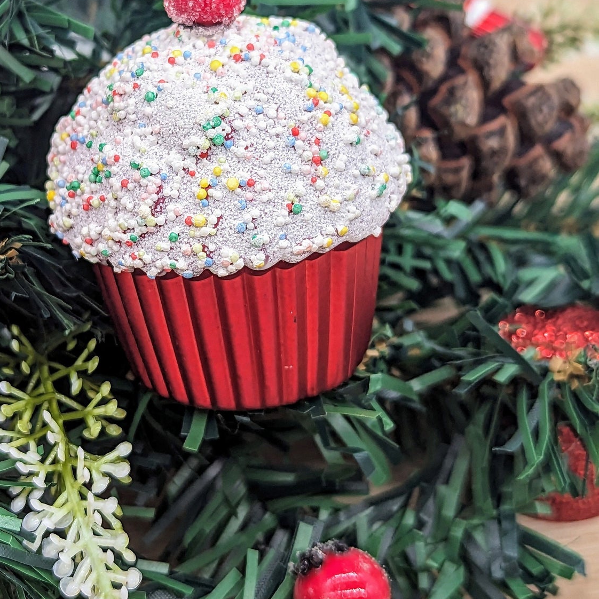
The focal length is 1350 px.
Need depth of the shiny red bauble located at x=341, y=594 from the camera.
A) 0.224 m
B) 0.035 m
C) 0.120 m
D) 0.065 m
A
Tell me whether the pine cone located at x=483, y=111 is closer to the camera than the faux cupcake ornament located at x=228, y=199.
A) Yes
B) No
B
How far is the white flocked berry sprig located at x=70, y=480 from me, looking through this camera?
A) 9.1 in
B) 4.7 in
A
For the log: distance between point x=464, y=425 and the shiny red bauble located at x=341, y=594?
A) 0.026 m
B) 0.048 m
B
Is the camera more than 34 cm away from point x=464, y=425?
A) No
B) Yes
A
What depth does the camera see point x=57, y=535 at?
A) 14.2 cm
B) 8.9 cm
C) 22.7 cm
C
